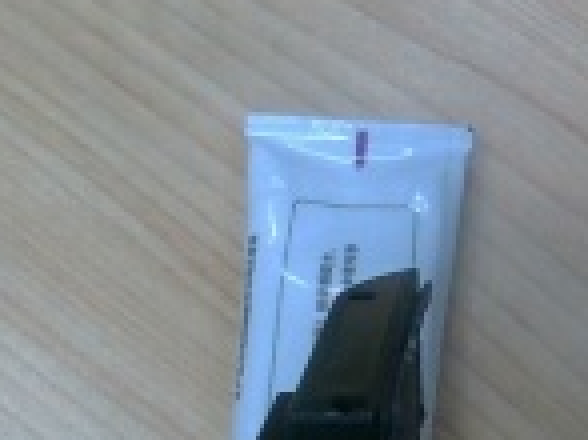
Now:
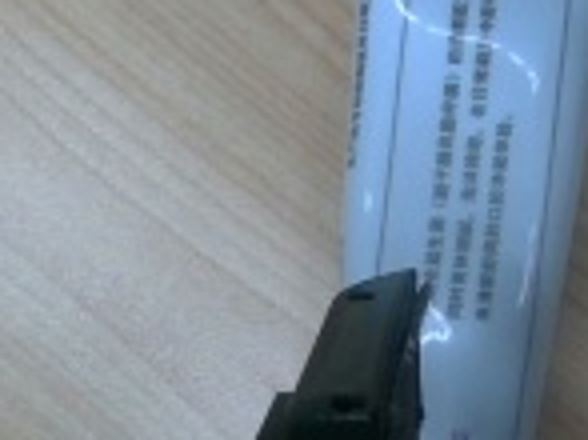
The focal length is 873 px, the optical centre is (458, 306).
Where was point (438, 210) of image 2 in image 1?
hidden
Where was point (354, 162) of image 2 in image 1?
[239, 394]
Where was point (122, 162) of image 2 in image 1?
[40, 407]
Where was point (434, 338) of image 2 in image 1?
out of view
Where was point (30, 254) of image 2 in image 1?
out of view
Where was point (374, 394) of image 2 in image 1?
on the gripper
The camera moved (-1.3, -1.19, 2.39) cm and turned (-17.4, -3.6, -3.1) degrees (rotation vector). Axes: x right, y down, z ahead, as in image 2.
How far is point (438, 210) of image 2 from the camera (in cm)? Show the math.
Match in image 1: hidden, so can't triangulate
Depth by eye ~ 13.2 cm
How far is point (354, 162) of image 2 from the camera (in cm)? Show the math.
Match in image 1: (239, 394)
Lens distortion: small
With the camera's turn undone = (239, 394) rotated by (17.4, 3.6, 3.1) degrees = (296, 116)
Shift in x = 296 - 354 = -58 px
Pixels from centre = 296 - 458 = -162 px
Depth = (focal length * move right - pixels from centre * move ahead) / shift = (873 * (-1.3) - (-162) * 2.39) / (-58) = (-1134.9 - (-387.18)) / (-58) = -747.72 / (-58) = 12.9 cm
